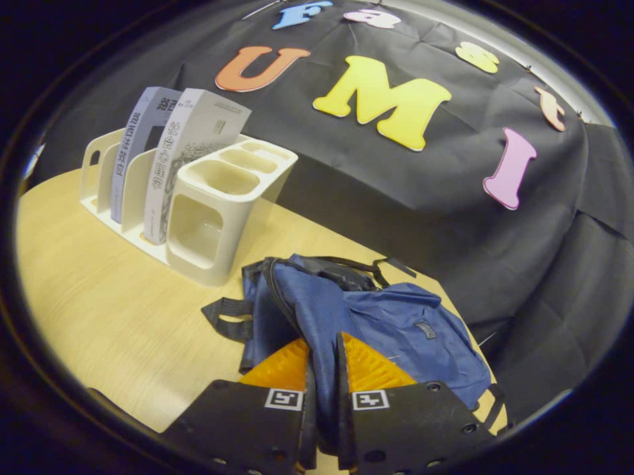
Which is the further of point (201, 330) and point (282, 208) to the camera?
point (282, 208)

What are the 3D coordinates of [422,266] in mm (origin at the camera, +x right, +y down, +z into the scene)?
(363, 106, 672)

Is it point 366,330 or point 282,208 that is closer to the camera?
point 366,330

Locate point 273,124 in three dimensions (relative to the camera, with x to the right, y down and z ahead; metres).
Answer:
(-0.137, -0.414, 0.596)

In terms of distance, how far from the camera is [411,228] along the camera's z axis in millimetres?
623

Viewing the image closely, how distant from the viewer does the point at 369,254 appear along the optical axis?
646 mm

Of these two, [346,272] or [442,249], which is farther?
[442,249]

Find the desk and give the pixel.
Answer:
(104, 311)

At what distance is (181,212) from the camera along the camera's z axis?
244 millimetres

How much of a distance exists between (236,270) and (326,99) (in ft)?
2.024

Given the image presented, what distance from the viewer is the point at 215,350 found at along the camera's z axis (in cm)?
18.6

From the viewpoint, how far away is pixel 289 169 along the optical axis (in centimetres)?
38.7

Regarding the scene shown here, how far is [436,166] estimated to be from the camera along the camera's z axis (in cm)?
53.8

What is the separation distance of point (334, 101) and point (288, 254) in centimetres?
54.6

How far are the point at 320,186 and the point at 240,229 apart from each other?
436 mm

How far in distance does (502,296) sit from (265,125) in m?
1.095

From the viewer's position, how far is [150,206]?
0.237 metres

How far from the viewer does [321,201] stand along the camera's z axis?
2.152 ft
